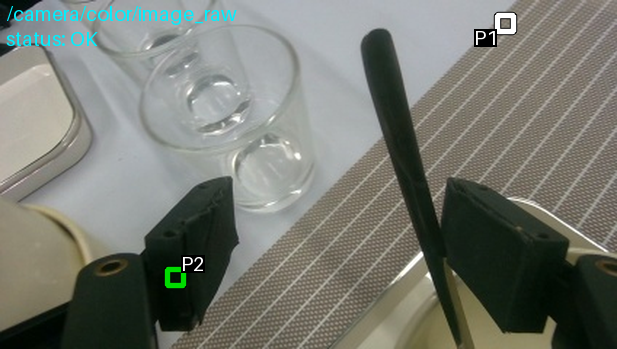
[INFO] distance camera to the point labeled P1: 23.5 cm.
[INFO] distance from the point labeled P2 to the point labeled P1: 27.7 cm.
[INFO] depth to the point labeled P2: 6.8 cm.
